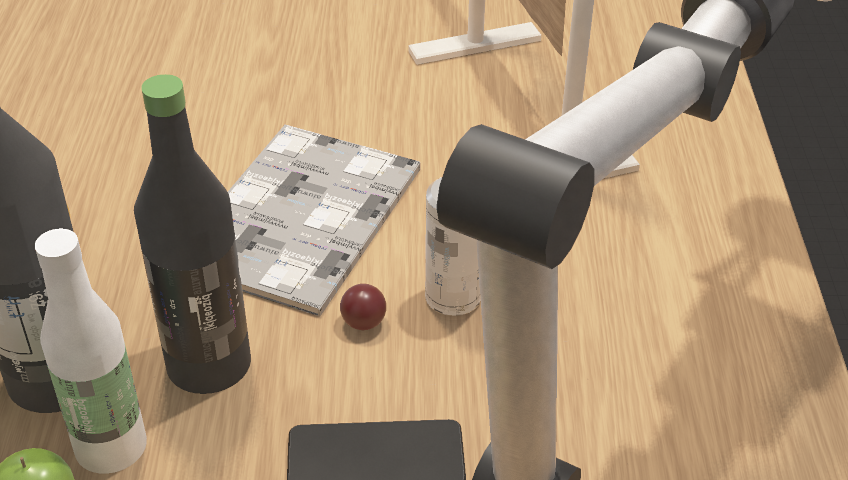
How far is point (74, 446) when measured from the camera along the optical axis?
0.990 meters

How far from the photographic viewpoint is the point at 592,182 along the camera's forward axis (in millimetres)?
603

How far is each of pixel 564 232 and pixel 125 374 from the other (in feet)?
1.584

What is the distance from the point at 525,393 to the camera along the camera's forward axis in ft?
2.313

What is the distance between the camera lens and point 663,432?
103.5cm

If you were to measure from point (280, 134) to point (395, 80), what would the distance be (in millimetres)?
171

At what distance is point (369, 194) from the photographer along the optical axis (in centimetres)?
124.7

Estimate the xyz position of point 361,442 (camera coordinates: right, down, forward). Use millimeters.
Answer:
(-52, 169, 1015)

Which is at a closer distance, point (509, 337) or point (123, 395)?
point (509, 337)

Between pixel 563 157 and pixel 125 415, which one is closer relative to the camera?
pixel 563 157

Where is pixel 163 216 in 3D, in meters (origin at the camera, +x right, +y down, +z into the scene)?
(-0.200, -0.018, 0.933)

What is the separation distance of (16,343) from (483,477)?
1.358 feet

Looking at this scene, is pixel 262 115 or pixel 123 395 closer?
pixel 123 395

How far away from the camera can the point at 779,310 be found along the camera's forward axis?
1143mm

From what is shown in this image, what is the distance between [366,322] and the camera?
1.096 meters

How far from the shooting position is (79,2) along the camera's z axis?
1.536 m

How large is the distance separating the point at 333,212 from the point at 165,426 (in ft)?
0.971
